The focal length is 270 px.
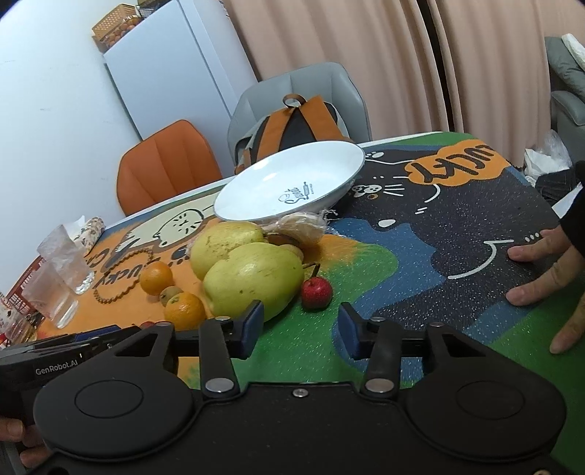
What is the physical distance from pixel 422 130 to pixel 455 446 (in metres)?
1.623

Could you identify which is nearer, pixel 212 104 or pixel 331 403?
pixel 331 403

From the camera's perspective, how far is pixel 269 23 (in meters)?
1.115

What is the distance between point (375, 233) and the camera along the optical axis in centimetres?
25.9

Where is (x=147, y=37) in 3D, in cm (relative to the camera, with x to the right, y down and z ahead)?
(-66.5, -88.2, 79.1)

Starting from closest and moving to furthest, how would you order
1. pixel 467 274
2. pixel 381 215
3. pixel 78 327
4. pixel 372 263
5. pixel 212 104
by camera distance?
pixel 467 274 → pixel 372 263 → pixel 381 215 → pixel 78 327 → pixel 212 104

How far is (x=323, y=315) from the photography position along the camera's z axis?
0.673 ft

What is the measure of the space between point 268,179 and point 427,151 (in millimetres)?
246

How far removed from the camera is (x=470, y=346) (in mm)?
70

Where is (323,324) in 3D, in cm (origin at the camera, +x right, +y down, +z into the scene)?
(1.7, 6.3, 19.9)

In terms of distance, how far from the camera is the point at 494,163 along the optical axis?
0.279 m

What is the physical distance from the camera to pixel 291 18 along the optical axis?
1086mm

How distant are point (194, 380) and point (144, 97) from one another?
1.272m

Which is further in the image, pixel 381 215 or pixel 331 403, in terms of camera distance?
pixel 381 215

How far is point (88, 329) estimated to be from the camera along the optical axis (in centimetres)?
29.8

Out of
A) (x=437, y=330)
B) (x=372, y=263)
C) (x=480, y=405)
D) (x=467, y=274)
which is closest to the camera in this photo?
(x=480, y=405)

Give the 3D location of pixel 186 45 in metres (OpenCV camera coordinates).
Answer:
(-0.469, -0.802, 0.835)

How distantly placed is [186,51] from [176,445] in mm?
1240

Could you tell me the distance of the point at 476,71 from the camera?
41.23 inches

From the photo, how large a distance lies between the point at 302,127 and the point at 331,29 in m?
0.880

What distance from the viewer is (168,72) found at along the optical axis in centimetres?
90.7

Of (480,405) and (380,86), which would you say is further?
(380,86)

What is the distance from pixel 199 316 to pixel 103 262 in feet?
1.344
